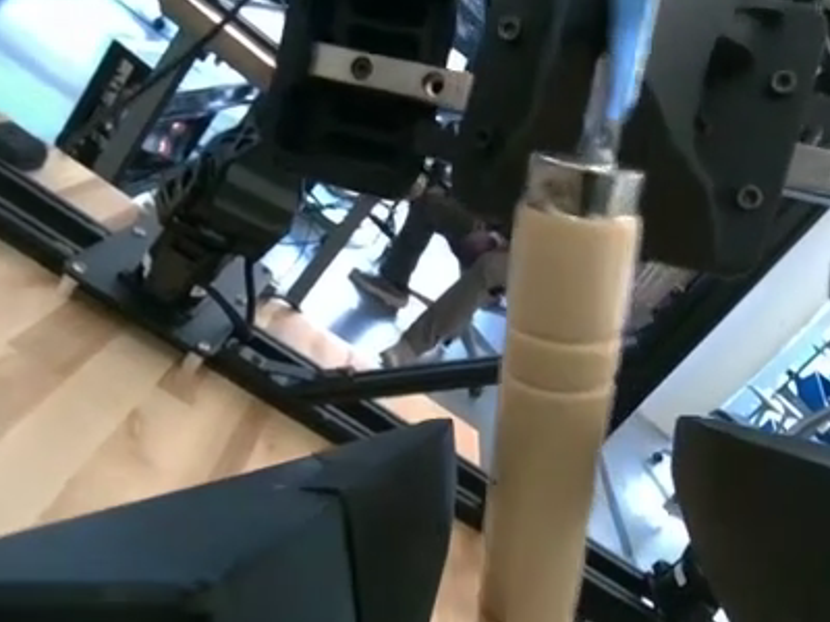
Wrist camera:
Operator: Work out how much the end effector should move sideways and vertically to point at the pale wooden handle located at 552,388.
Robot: left: 0.1 inches and up: 0.7 inches
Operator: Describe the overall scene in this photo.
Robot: A close-up view from a gripper shows a pale wooden handle with a metal collar between two dark jaws. Behind it are black robotic parts mounted along a dark rail beside a light wood surface. Farther back, a person's legs and shoes can be seen in a bright room.
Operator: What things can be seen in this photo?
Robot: A pale wooden handle with a metal collar, dark gripper jaws, black robotic parts with bolts, dark metal rails, a wood surface, cables, and a person's legs and shoes.
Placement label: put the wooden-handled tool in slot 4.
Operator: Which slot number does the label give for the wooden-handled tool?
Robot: Slot 4
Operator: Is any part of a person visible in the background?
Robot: Yes, a person's legs and shoes are visible in the background.
